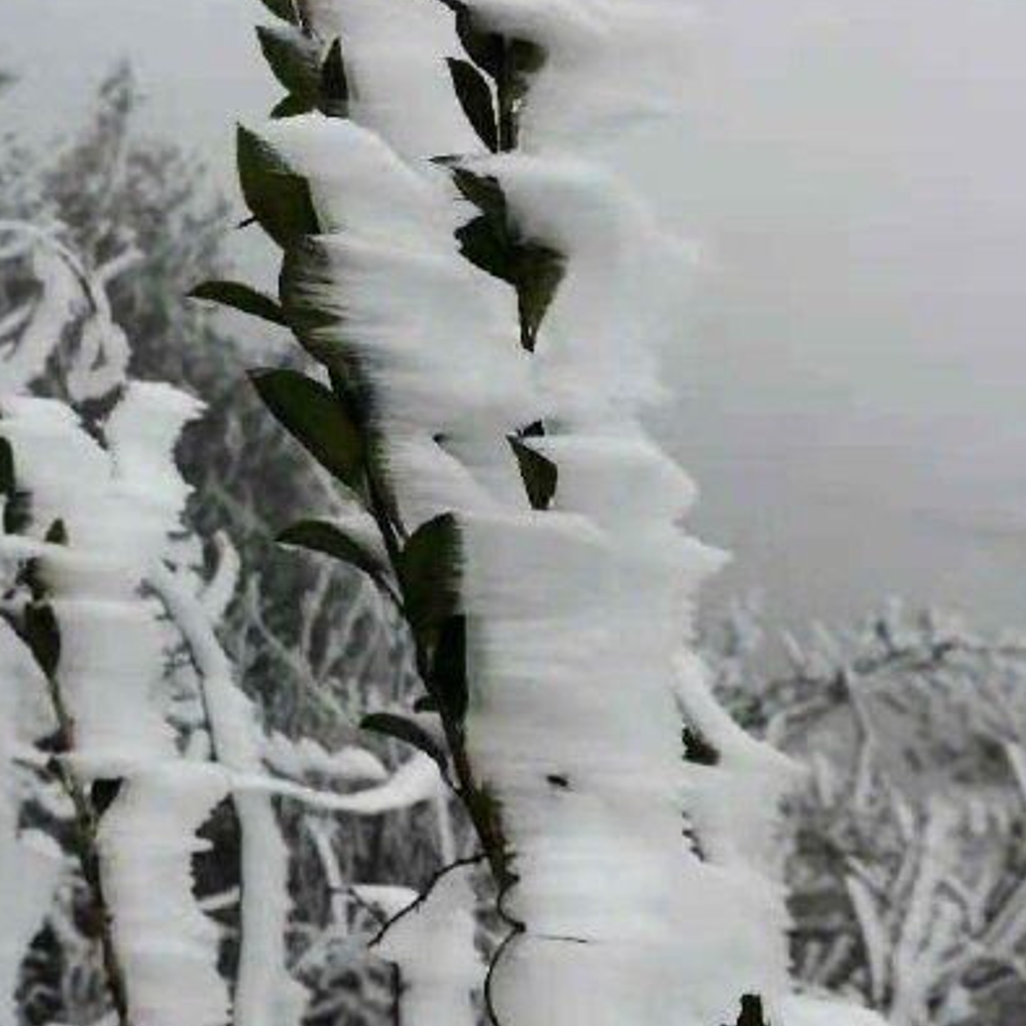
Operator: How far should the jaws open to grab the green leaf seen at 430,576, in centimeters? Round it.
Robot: 2 centimeters.
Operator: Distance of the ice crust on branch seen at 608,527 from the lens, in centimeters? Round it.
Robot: 85 centimeters.
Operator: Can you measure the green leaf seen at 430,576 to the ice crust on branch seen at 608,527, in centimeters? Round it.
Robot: 6 centimeters.
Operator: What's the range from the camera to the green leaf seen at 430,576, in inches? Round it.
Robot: 34 inches.
